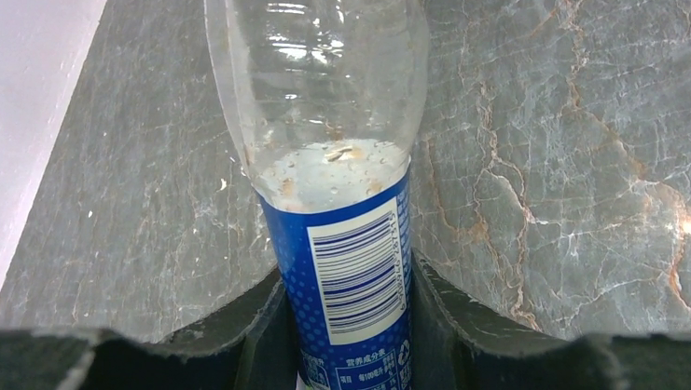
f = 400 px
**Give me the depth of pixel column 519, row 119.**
22.4 centimetres.

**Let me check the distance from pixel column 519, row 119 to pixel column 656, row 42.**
7.4 centimetres.

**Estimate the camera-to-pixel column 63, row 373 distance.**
3.2 centimetres.

